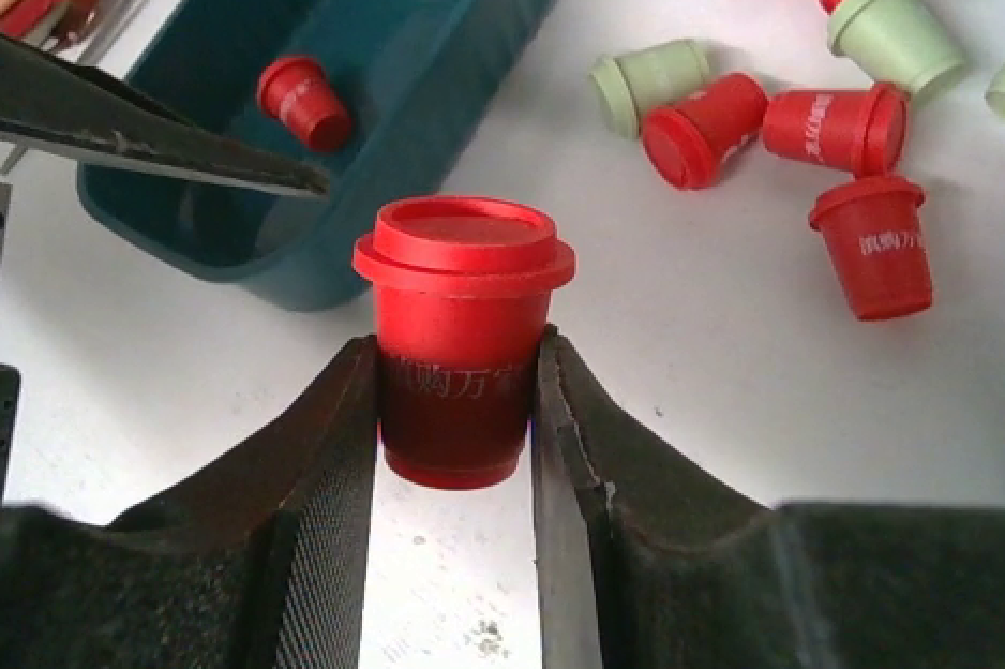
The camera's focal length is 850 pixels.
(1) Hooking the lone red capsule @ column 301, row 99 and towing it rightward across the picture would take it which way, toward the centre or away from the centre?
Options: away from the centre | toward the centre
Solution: toward the centre
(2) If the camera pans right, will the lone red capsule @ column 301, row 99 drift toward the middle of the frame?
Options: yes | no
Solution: no
